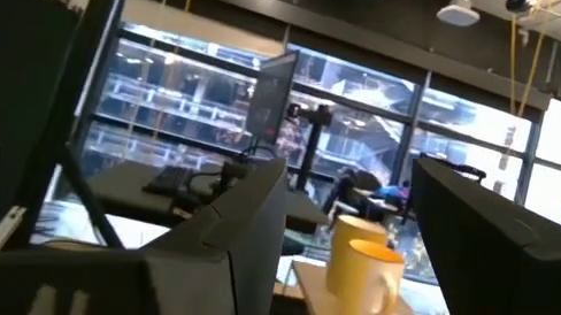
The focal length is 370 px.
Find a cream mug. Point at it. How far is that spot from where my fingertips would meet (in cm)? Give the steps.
Where the fingertips would meet: at (355, 171), depth ≈ 10.9 cm
Cream mug: at (374, 264), depth ≈ 50.5 cm
Ahead = object depth − fingertip depth = 50.5 − 10.9 = 39.6 cm
Right of the fingertips ≈ 6.4 cm
Down from the fingertips ≈ 19.4 cm
Distance = √(ahead² + right² + down²) = √(39.6² + 6.4² + 19.4²) = 44.6 cm
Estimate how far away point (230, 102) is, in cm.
378.8
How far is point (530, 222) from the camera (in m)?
0.07
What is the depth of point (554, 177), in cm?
457.3
